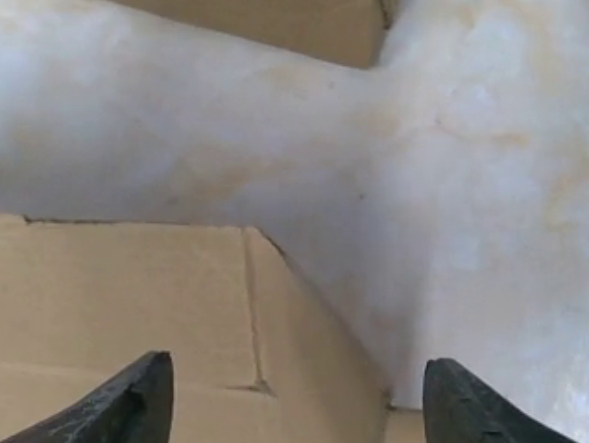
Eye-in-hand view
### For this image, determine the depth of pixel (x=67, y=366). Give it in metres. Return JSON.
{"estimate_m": 0.21}

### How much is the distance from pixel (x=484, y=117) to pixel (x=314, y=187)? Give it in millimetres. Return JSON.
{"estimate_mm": 79}

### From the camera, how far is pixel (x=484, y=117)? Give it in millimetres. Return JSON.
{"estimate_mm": 312}

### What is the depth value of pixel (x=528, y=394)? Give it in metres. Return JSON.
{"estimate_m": 0.30}

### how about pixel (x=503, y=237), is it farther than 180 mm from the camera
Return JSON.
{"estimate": true}

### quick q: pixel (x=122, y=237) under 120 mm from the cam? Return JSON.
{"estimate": false}

